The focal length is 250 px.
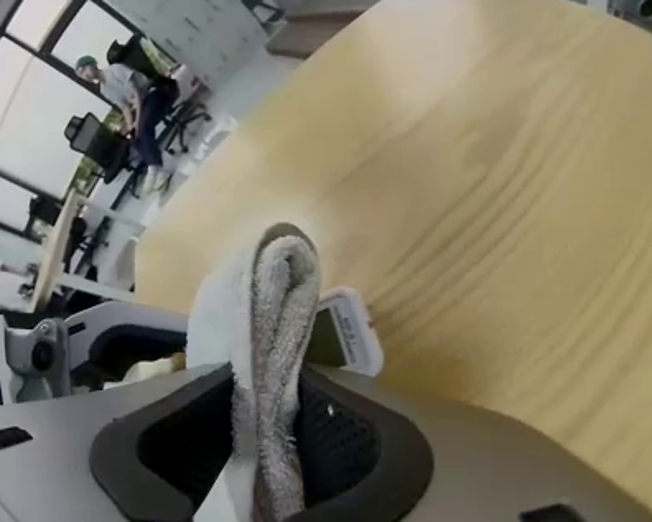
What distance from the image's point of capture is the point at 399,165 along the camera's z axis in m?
0.166

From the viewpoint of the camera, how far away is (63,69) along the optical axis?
1311mm

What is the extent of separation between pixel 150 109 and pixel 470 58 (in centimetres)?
256.9

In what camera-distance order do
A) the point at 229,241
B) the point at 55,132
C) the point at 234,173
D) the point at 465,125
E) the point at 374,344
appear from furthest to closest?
the point at 55,132 → the point at 234,173 → the point at 229,241 → the point at 465,125 → the point at 374,344

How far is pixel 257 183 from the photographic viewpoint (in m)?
0.227

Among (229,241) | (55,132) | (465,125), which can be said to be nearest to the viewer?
(465,125)

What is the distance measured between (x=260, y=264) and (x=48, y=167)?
4.006m

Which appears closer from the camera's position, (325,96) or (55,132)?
(325,96)

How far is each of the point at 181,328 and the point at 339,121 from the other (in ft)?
0.704

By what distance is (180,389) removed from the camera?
0.221 ft

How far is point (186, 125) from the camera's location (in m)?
2.169

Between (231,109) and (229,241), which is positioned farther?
(231,109)

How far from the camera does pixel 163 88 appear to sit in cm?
169.8

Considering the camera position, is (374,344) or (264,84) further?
(264,84)

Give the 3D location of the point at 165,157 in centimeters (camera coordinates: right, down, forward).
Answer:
(-166.3, -111.0, 214.1)

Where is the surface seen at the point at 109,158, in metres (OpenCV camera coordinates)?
(-2.417, -1.170, 2.016)

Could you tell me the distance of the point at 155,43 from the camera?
1.567 metres

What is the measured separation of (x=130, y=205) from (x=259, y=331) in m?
3.291

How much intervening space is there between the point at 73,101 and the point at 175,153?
1556mm

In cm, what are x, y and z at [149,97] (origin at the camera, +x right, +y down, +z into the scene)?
(-155.7, -151.7, 163.2)

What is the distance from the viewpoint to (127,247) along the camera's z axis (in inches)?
84.65

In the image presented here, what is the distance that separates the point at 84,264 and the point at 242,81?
3077mm

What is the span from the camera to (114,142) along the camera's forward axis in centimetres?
196.9
